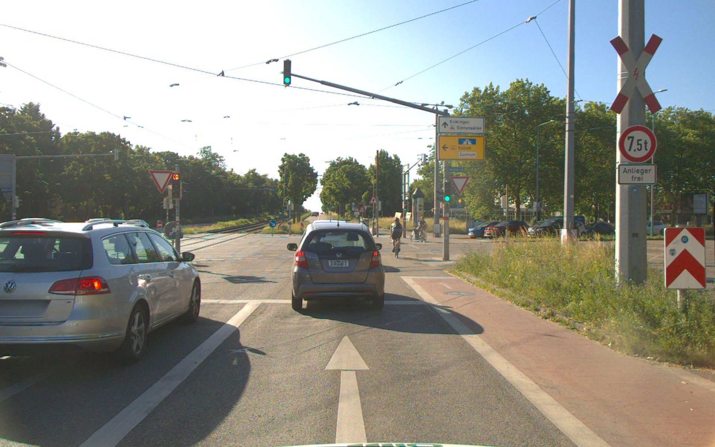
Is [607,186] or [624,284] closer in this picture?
[624,284]

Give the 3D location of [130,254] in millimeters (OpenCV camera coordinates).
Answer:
(-2423, 343, 6249)

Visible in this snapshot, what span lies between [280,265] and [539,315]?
1254 cm

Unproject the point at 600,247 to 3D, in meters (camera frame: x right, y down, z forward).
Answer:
(5.00, 0.56, 12.65)

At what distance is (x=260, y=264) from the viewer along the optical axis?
22195mm

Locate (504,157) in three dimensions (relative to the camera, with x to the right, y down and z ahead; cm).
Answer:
(1678, -711, 7160)

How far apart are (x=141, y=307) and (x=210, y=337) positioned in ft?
5.81

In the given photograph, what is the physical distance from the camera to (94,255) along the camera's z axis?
19.4 feet

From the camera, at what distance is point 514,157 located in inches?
2973

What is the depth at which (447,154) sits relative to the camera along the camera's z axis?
81.7ft

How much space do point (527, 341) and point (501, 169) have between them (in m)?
63.0

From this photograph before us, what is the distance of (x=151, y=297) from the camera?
6.96 m

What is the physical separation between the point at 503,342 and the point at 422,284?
7151 mm

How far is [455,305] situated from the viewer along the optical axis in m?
11.6

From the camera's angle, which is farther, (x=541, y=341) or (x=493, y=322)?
(x=493, y=322)

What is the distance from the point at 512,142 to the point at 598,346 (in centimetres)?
6651

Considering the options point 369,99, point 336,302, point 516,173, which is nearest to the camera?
point 336,302

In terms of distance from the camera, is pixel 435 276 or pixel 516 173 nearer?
pixel 435 276

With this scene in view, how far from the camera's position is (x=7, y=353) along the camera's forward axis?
5.68 m

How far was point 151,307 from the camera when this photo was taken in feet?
23.0

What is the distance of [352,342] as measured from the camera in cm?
793

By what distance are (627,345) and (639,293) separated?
63.7 inches

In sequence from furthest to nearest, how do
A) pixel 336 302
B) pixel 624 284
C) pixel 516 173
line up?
pixel 516 173
pixel 336 302
pixel 624 284
